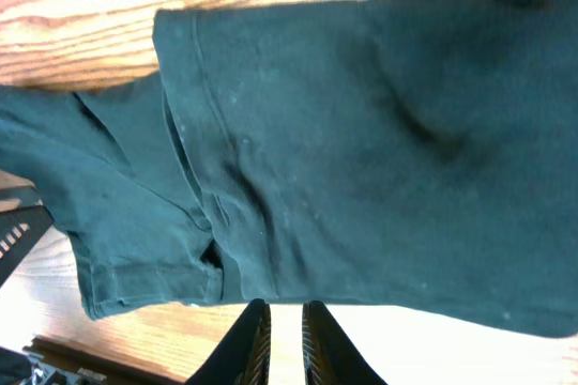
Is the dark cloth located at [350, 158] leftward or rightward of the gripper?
The answer is right.
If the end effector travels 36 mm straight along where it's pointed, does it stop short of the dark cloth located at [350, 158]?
yes
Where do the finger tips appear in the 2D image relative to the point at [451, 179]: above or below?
In the 2D image, the finger tips are below the point at [451, 179].
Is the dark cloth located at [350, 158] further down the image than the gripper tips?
No.
